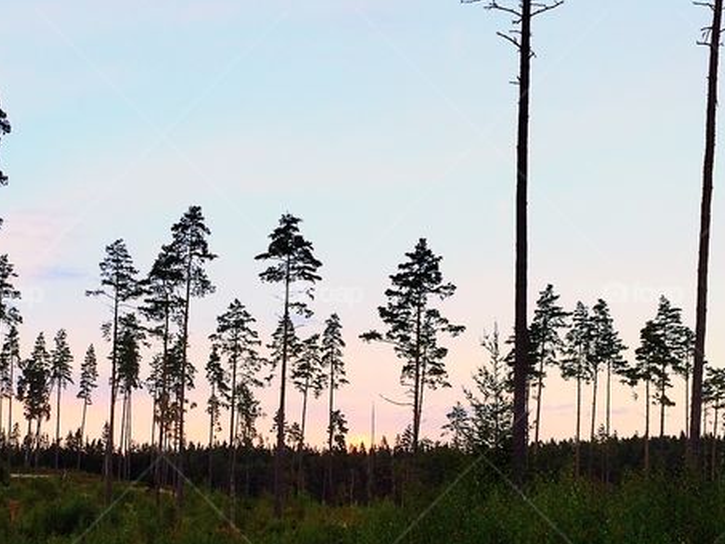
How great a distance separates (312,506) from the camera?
1770 inches

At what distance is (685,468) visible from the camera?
16.9 meters

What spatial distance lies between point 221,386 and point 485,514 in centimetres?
5790

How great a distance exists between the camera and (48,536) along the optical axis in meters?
32.6

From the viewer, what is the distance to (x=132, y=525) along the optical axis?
1296 inches

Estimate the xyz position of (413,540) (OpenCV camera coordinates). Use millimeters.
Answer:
(1044, 5485, 18181)

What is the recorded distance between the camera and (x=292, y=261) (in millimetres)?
44060

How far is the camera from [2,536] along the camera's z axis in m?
29.4

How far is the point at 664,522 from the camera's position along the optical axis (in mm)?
14995

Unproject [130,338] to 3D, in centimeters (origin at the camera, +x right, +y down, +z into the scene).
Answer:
(-1408, 407, 5422)

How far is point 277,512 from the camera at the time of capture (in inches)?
1828

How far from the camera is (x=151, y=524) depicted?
34.6 m

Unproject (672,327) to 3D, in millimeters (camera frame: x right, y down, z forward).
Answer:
(21520, 4112, 65497)

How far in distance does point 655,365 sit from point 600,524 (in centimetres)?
5562

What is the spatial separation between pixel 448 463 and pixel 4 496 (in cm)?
4096

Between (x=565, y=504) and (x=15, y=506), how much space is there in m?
40.7
